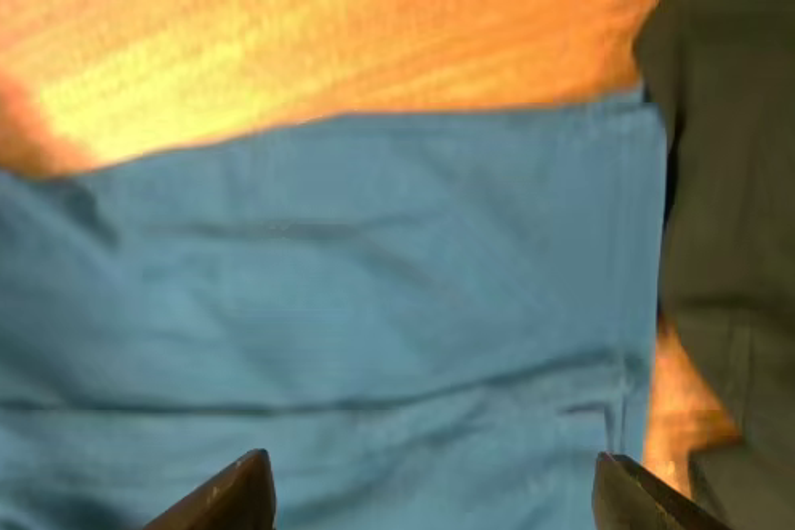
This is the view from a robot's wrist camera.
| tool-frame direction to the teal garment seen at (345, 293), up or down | down |
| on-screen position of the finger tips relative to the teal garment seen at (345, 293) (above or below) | below |
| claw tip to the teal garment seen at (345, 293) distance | 22.6 centimetres |
